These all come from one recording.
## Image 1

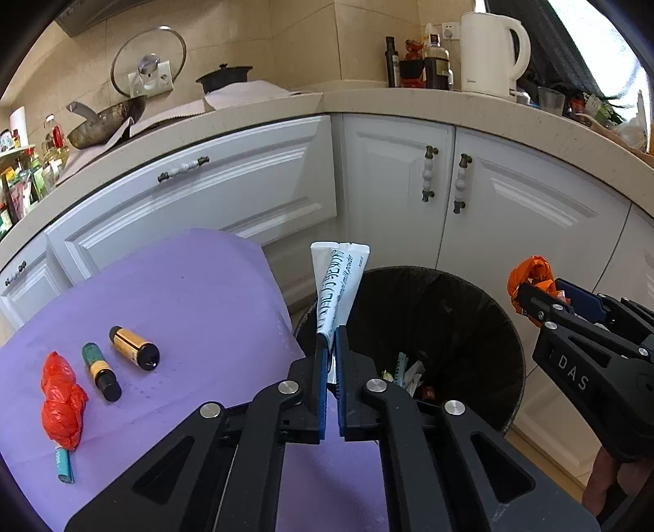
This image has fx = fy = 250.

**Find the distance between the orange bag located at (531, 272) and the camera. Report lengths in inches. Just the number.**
5.5

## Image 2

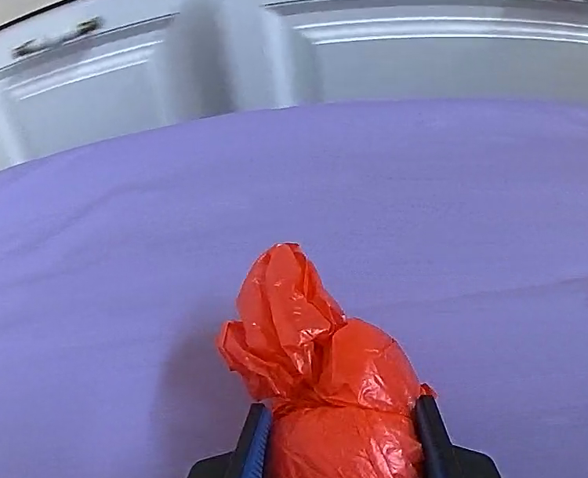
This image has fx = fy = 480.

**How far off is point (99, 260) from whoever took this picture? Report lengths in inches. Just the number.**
9.2

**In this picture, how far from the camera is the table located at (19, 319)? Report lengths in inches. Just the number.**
8.1

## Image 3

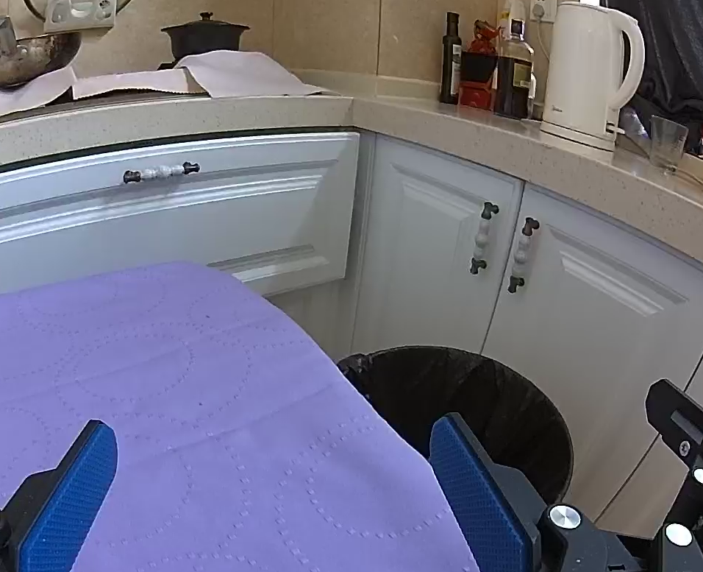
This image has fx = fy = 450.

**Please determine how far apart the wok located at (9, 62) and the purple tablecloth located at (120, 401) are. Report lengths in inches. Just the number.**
27.9

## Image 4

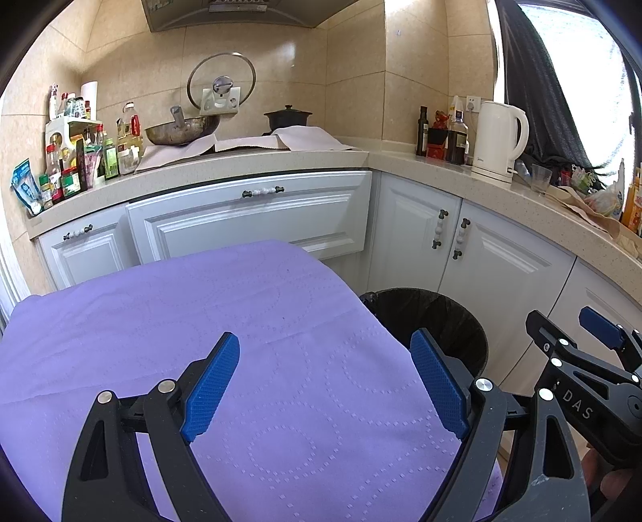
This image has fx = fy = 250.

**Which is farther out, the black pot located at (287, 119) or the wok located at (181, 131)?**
black pot

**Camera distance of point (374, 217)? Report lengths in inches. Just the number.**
35.3

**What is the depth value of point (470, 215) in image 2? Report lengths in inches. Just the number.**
8.7

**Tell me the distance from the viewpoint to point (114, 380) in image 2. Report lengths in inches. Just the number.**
6.8

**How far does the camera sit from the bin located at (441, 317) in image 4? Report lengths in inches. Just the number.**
19.4

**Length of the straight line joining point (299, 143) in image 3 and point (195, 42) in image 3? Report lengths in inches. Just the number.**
15.0

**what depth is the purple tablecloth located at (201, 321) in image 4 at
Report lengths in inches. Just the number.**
11.9

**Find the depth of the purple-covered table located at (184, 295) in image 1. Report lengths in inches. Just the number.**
8.8

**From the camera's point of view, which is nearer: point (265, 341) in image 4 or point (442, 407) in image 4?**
point (442, 407) in image 4

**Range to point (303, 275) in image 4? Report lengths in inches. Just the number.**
16.2

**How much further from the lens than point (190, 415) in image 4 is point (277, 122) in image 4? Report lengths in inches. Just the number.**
31.2

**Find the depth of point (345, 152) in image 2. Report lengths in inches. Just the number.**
11.0

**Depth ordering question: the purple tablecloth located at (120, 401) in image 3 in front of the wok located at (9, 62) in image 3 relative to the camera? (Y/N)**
Y

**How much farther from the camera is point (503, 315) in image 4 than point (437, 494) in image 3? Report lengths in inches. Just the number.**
9.9

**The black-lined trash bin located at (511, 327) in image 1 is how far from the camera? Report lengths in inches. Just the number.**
9.4

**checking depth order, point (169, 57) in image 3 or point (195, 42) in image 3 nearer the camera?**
point (195, 42) in image 3

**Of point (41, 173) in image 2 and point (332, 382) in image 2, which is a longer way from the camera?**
point (41, 173) in image 2

